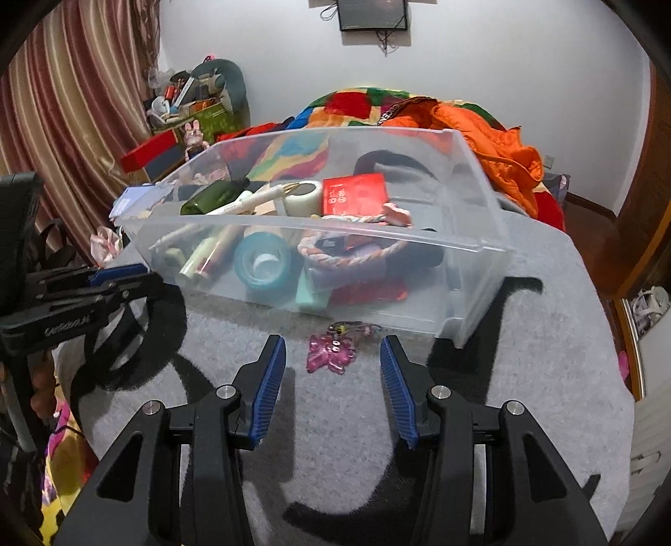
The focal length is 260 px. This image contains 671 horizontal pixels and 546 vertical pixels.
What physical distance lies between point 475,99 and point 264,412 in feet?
6.006

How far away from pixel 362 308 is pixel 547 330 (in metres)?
0.130

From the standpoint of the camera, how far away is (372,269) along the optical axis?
113 mm

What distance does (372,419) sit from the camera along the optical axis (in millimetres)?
113

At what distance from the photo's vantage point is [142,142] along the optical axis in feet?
4.338

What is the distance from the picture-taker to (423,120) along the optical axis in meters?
0.442

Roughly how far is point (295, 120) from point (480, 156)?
1.960ft

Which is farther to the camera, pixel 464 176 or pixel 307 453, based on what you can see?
pixel 464 176

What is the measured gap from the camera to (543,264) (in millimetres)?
159

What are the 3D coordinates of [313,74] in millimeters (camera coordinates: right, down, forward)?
(-114, -1349, 1322)

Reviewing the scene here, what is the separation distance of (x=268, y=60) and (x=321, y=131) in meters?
1.767

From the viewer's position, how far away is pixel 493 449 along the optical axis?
0.057m

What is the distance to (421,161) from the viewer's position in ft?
0.685

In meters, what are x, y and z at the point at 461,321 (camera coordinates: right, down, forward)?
(0.069, 0.022, 0.123)

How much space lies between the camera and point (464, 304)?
112mm

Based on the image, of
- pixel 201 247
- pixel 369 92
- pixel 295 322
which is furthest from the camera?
pixel 369 92

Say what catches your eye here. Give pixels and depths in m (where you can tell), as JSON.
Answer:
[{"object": "pink charm", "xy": [329, 350], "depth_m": 0.140}, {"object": "clear bin", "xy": [469, 234]}]

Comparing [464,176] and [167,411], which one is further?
[464,176]
